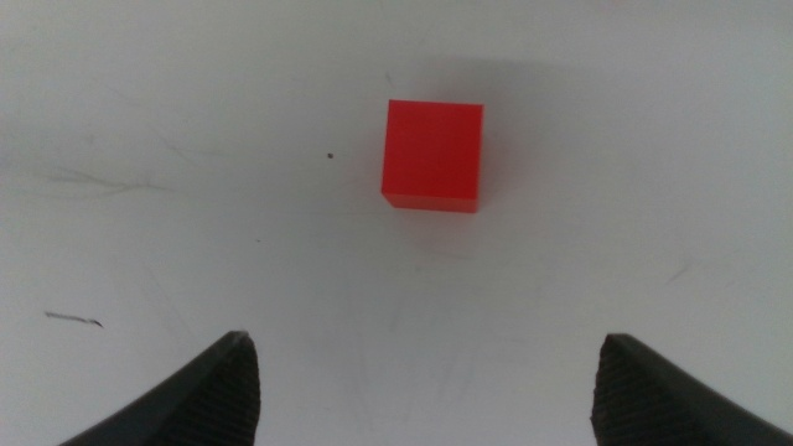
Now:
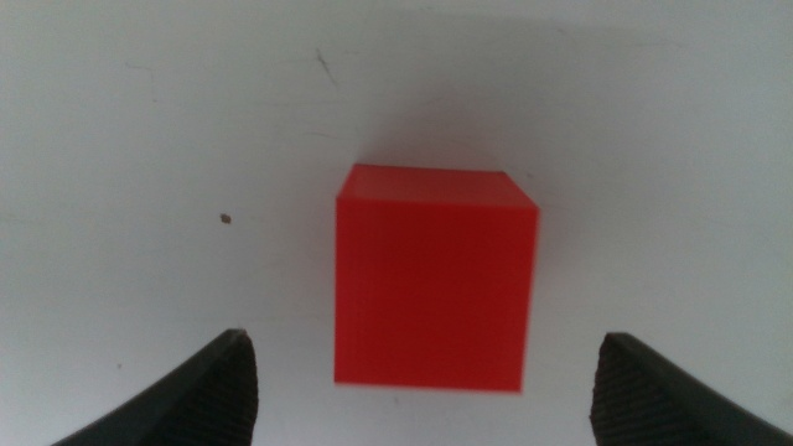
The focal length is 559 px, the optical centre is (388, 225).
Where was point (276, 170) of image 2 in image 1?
[360, 130]
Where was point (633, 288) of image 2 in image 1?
[560, 200]
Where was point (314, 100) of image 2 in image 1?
[383, 96]
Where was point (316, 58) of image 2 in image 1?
[386, 77]
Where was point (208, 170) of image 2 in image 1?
[325, 130]
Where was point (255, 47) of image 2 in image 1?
[357, 72]
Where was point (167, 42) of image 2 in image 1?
[315, 70]
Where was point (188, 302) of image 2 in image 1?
[304, 202]
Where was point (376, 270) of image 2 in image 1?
[405, 135]
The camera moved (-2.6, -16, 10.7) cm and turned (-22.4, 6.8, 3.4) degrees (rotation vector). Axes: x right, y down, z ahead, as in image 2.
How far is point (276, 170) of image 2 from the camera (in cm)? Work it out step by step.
In image 1: (360, 130)
Lens distortion: small
Without the rotation = (360, 130) rotated by (22.4, -6.8, -3.4) degrees = (268, -124)
Disparity in y = -124 - 170 = -294 px
Pixels from centre = -124 - 225 = -349 px
Depth = (focal length * move down - pixels from centre * move ahead) / disparity = (559 * (-16) - (-349) * 10.7) / (-294) = (-8944 - (-3734.3)) / (-294) = -5209.7 / (-294) = 17.7 cm
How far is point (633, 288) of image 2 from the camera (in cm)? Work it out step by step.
In image 1: (560, 200)
Lens distortion: small
Without the rotation = (560, 200) rotated by (22.4, -6.8, -3.4) degrees = (494, -40)
Disparity in y = -40 - 288 = -328 px
Pixels from centre = -40 - 225 = -265 px
Depth = (focal length * move down - pixels from centre * move ahead) / disparity = (559 * (-16) - (-265) * 10.7) / (-328) = (-8944 - (-2835.5)) / (-328) = -6108.5 / (-328) = 18.6 cm
